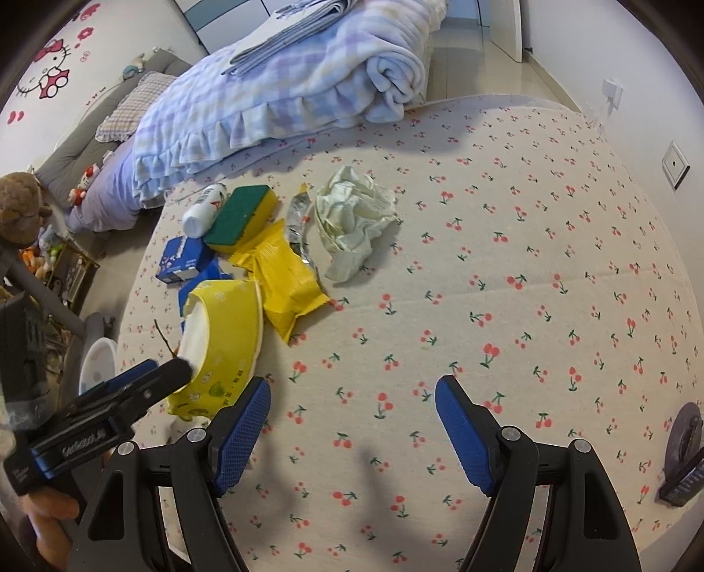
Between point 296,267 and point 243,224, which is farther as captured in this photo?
point 243,224

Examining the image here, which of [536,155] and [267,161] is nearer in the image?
[536,155]

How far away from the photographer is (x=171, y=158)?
14.50 inches

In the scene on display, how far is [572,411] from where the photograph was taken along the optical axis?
0.467ft

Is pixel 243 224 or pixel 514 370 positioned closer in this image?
pixel 514 370

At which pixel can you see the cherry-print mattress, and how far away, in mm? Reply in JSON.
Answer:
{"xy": [484, 264], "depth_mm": 204}

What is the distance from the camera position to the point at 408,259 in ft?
0.739

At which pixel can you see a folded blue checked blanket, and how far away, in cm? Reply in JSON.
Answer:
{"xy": [286, 84], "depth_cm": 24.3}

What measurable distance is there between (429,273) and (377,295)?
4.6 centimetres

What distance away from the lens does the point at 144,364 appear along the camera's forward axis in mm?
188

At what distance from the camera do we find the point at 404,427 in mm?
176

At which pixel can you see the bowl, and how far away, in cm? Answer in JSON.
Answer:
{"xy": [220, 335], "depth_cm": 17.7}

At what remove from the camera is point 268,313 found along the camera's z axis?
0.228 m

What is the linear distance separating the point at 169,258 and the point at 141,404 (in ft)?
0.821

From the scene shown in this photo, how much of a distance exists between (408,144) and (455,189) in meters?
0.099

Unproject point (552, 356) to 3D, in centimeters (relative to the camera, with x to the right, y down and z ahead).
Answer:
(14.9, 3.5, 16.2)

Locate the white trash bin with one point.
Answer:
(97,365)

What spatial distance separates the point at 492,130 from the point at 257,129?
11.98 inches

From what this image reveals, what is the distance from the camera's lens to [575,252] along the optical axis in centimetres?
18.2

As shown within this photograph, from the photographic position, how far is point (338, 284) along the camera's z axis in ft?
0.771

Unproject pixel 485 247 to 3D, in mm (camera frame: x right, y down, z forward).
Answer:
(112, -53, 209)
